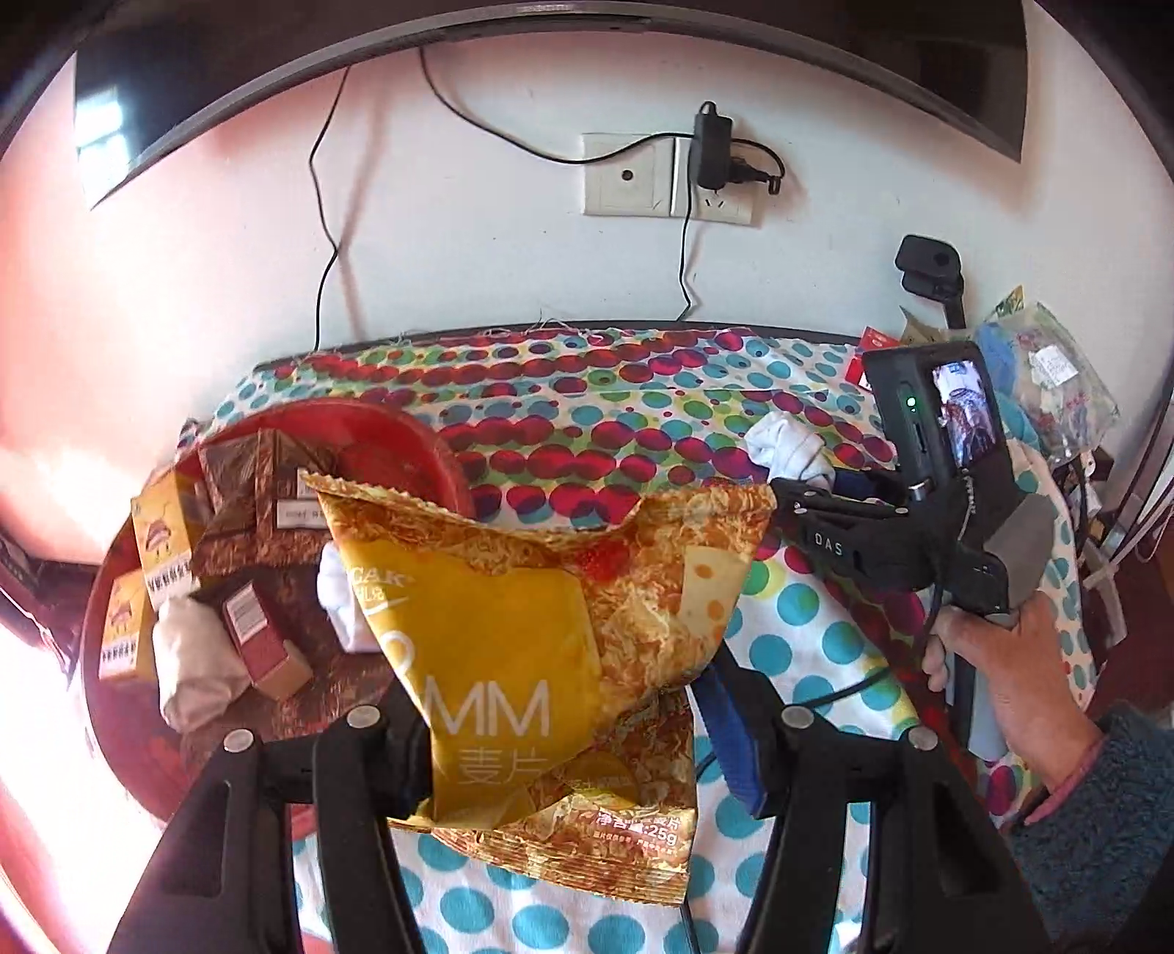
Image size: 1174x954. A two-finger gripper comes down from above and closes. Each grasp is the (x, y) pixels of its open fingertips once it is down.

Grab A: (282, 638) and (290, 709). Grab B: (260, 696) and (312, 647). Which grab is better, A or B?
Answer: B

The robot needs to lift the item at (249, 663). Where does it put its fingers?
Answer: [[252, 691], [321, 649]]

